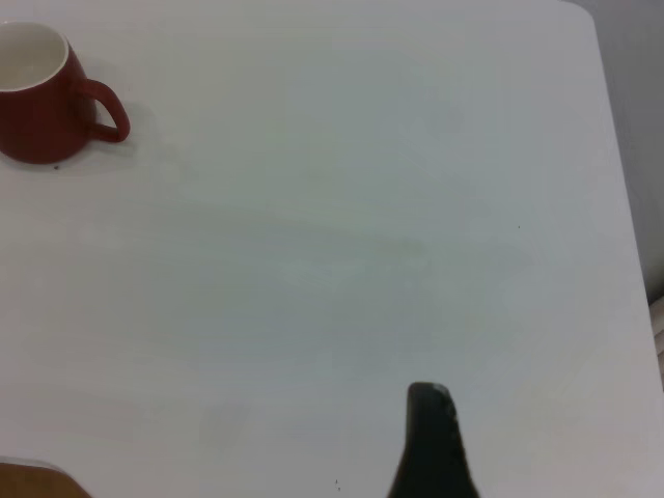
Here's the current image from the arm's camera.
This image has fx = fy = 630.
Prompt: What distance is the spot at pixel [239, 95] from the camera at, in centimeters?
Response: Roughly 61.3 cm

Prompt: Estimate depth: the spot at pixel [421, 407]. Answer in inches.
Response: Roughly 4.5 in

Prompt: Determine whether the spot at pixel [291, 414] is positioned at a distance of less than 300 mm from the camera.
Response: No

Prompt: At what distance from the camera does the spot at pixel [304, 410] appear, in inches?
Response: Roughly 18.5 in

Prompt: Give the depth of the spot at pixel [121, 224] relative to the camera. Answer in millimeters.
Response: Roughly 533 mm

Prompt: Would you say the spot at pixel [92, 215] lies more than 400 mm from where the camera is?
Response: Yes

